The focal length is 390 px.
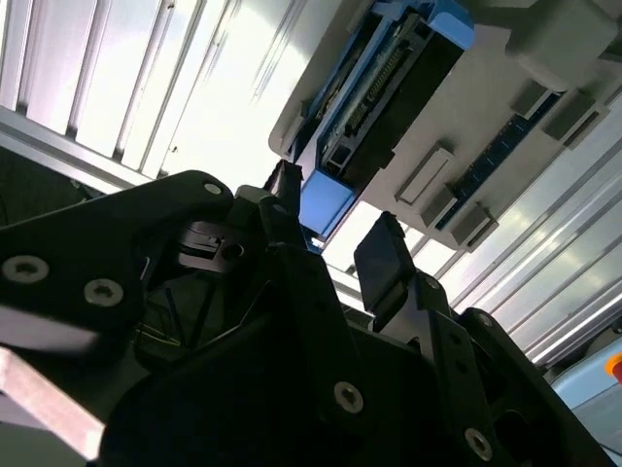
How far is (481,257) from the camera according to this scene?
0.378 metres

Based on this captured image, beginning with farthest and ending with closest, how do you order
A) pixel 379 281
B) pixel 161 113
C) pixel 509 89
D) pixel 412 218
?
pixel 412 218, pixel 161 113, pixel 509 89, pixel 379 281

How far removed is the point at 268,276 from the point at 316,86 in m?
0.231

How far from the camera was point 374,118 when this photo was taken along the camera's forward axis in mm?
154

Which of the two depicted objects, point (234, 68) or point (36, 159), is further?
point (36, 159)

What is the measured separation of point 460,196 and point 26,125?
363 millimetres

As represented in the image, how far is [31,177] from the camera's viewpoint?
1240 millimetres

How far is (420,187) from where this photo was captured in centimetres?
32.1

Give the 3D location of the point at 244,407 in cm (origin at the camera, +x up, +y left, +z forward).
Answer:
(-3.0, 1.1, 6.6)

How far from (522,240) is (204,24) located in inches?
13.20

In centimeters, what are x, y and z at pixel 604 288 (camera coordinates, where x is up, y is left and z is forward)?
(-6.0, -30.8, 39.7)

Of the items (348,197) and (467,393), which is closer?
(467,393)

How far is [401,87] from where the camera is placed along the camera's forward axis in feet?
0.483

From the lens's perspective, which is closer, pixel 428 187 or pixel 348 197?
pixel 348 197

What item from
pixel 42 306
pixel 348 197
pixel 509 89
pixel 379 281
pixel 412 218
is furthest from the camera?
pixel 412 218

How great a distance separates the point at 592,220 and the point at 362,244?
1.010 ft

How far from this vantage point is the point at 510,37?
159mm

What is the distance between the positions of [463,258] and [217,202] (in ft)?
1.077

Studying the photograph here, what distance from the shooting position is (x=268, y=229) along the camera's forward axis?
106 millimetres

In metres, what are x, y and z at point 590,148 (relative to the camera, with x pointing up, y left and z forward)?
(0.069, -0.235, 0.318)

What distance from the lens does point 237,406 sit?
6.5cm

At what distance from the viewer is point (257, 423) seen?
0.064 metres

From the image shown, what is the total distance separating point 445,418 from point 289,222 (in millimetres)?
64
